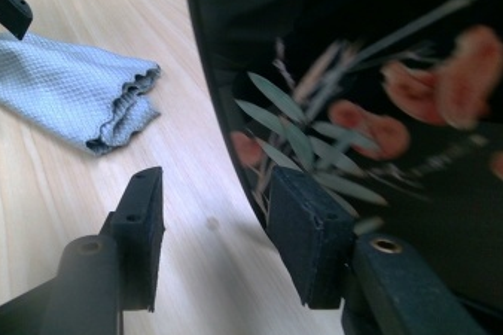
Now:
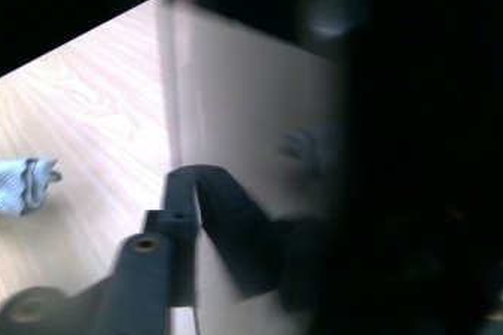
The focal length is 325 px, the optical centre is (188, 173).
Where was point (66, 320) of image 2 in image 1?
on the gripper
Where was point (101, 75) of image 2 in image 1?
out of view
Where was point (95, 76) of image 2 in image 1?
out of view
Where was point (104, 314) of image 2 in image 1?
on the gripper
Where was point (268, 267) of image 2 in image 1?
on the gripper
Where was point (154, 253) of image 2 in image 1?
on the gripper
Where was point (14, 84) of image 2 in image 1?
out of view
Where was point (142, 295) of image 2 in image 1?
on the gripper
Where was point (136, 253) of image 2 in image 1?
on the gripper
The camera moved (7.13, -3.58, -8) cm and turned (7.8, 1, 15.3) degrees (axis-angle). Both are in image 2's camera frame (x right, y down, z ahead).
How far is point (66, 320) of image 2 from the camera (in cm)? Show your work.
Same point in image 1: it moves with the camera, so can't triangulate
Depth ≈ 5.3 cm
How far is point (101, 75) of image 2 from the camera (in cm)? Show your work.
Same point in image 1: out of view, so can't triangulate
Depth ≈ 42.8 cm
